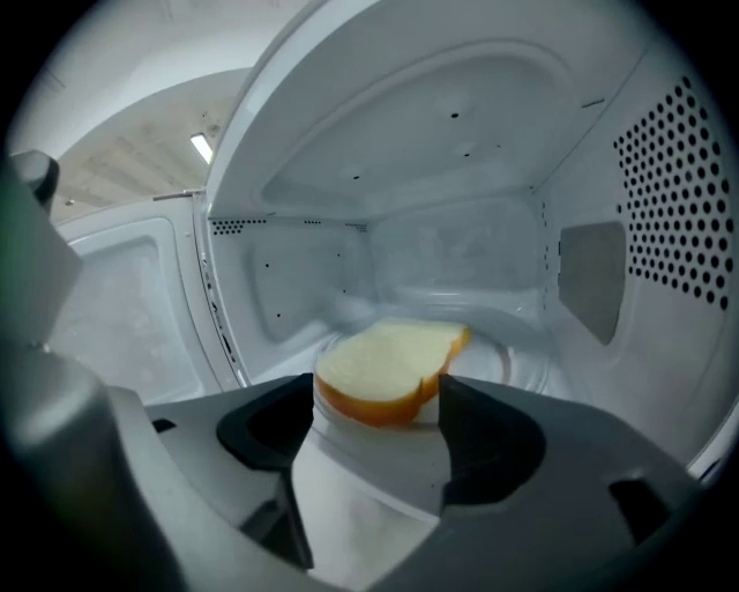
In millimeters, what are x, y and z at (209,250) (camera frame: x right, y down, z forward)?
(-153, -39, 129)

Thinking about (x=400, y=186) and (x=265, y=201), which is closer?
(x=265, y=201)

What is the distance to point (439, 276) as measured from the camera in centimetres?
29.9

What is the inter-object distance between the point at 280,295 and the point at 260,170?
0.485 feet

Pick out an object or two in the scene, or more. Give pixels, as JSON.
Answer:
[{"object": "glass turntable", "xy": [508, 360]}]

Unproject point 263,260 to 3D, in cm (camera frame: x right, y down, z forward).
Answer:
(-12.3, -3.6, 18.3)

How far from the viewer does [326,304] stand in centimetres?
27.1

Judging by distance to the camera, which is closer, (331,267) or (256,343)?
(256,343)

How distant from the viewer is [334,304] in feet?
0.937

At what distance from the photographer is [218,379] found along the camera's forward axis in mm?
135

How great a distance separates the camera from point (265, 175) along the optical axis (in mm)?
98

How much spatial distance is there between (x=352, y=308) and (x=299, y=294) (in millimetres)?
113

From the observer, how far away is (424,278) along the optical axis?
0.317 m

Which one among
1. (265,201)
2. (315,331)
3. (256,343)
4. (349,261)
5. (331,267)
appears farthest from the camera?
(349,261)

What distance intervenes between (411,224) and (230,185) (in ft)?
0.903

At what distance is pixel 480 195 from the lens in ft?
0.676

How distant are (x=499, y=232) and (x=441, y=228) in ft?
0.300

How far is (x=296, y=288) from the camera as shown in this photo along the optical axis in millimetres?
226
